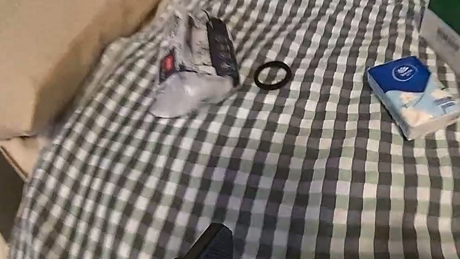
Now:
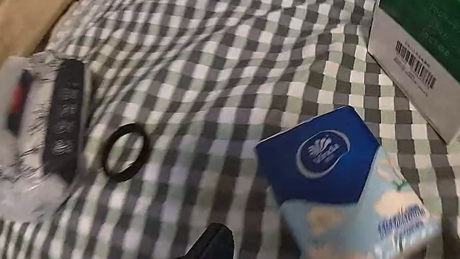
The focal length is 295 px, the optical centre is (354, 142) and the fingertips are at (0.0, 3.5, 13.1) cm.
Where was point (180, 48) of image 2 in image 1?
[296, 24]
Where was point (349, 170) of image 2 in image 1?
[416, 81]
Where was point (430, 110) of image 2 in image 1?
[456, 64]
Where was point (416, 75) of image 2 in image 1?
[448, 45]
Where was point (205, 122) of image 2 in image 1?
[328, 63]
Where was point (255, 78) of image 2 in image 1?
[353, 44]
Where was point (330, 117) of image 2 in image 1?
[406, 59]
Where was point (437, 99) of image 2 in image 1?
out of view
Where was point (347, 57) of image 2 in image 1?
[408, 36]
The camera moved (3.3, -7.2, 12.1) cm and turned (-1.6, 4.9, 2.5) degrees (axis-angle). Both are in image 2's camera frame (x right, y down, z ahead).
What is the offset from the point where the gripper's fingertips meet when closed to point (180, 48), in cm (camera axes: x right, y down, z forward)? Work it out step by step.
Same point in image 1: (296, 24)
Lens distortion: too large to triangulate
Estimated depth: about 18.6 cm
Right of the camera: about -13.1 cm
Down from the camera: about -7.0 cm
Offset = (right, down, depth) - fingertips = (-13.1, -7.0, 18.6) - (0.0, 3.5, 13.1) = (-13.1, -10.5, 5.5) cm
Would closing now pinch that exact spot? no
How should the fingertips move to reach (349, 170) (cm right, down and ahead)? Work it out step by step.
Same point in image 1: (416, 81)
Lens distortion: small
With the camera's turn undone = (416, 81) rotated by (1.6, -4.9, -2.5) degrees = (388, 71)
Shift in y = 71 - 170 = -99 px
Pixels from centre = 71 - 142 = -71 px
Depth = (focal length * move down - pixels from centre * move ahead) / shift = (295 * (-7.2) - (-71) * 12.1) / (-99) = (-2124 - (-859.1)) / (-99) = -1264.9 / (-99) = 12.8 cm
Right of the camera = (x - centre x) * depth / focal length = (349 - 354) * 12.8 / 295 = -0.2 cm
Down from the camera = (y - centre y) * depth / focal length = (170 - 142) * 12.8 / 295 = 1.2 cm
Offset = (right, down, depth) - fingertips = (-0.2, 1.2, 12.8) - (0.0, 3.5, 13.1) = (-0.2, -2.3, -0.3) cm
Would closing now pinch that exact spot? no
